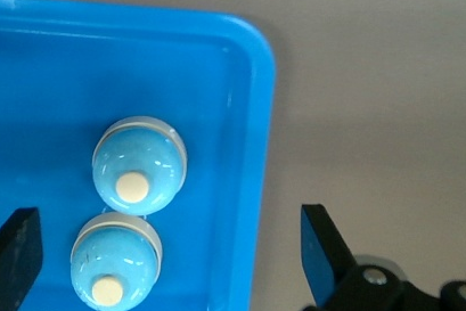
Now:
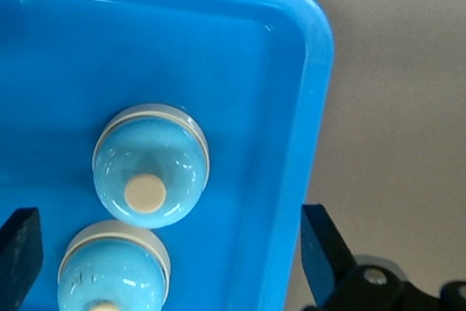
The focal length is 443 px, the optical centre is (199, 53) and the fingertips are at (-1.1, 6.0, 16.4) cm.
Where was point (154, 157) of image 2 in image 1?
[139, 159]
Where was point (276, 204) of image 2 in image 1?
[239, 190]
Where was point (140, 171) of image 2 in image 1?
[128, 170]
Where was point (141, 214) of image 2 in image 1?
[131, 204]
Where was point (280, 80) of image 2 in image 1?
[237, 91]
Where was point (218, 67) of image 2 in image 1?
[188, 84]
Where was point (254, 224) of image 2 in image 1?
[227, 207]
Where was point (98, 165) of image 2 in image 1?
[96, 167]
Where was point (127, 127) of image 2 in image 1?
[117, 135]
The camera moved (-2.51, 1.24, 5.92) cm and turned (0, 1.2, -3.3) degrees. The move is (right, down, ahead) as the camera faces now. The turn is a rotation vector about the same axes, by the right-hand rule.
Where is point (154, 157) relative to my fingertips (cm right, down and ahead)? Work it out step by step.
Match in image 1: (139, 159)
Lens distortion: small
Without the rotation = (139, 159) rotated by (0, -1.2, 3.3) degrees = (123, 155)
Parallax in x = 123 − 154 = -31 px
Pixels from centre = 123 − 199 = -76 px
Depth = (focal length × move right − pixels from centre × move ahead) / parallax = (443 × (-2.51) − (-76) × 5.92) / (-31) = (-1111.93 − (-449.92)) / (-31) = -662.01 / (-31) = 21.4 cm
Right of the camera = (x − centre x) × depth / focal length = (154 − 199) × 21.4 / 443 = -2.2 cm
Down from the camera = (y − centre y) × depth / focal length = (157 − 53) × 21.4 / 443 = 5.0 cm
From the fingertips = (right, down, depth) − fingertips = (-2.2, 5.0, 21.4) − (-1.1, 6.0, 16.4) = (-1.1, -1.0, 5.0) cm
Between the fingers? no
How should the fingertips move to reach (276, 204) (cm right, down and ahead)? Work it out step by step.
Match in image 1: (239, 190)
Lens distortion: small
Without the rotation = (239, 190) rotated by (0, -1.2, 3.3) degrees = (222, 192)
Parallax in x = 222 − 276 = -54 px
Pixels from centre = 222 − 199 = 23 px
Depth = (focal length × move right − pixels from centre × move ahead) / parallax = (443 × (-2.51) − 23 × 5.92) / (-54) = (-1111.93 − 136.16) / (-54) = -1248.09 / (-54) = 23.1 cm
Right of the camera = (x − centre x) × depth / focal length = (276 − 199) × 23.1 / 443 = 4.0 cm
Down from the camera = (y − centre y) × depth / focal length = (204 − 53) × 23.1 / 443 = 7.9 cm
From the fingertips = (right, down, depth) − fingertips = (4.0, 7.9, 23.1) − (-1.1, 6.0, 16.4) = (5.1, 1.9, 6.7) cm
Between the fingers? no
